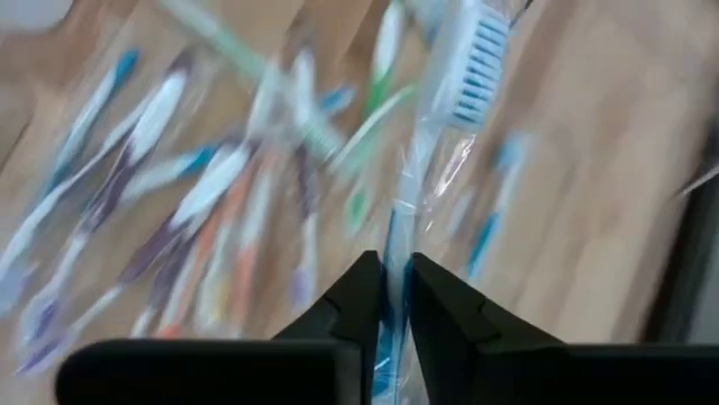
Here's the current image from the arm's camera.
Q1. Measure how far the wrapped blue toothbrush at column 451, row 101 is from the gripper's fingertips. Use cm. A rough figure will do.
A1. 5

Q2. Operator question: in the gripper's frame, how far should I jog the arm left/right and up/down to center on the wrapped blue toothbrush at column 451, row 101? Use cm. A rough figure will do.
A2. 1 to the right, 5 up

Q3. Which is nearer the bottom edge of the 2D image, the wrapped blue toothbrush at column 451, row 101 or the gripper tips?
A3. the gripper tips

